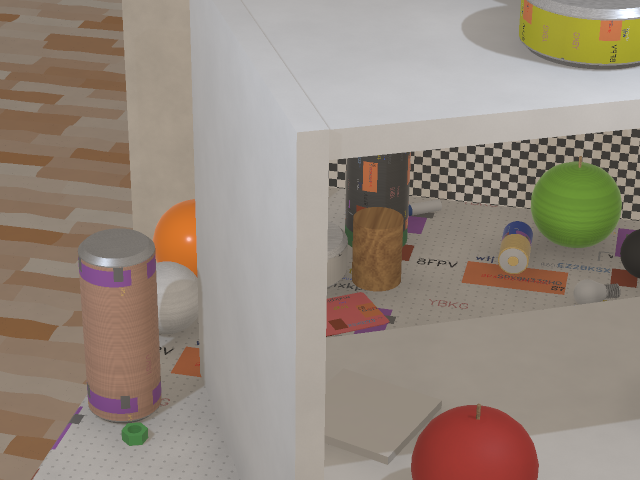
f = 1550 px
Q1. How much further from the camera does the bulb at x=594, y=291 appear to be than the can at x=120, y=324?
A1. 18.5cm

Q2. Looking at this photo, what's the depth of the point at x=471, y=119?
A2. 80.4cm

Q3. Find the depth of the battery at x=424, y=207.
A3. 141.0cm

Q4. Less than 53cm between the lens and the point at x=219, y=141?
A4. No

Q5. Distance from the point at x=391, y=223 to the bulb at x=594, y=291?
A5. 17.3cm

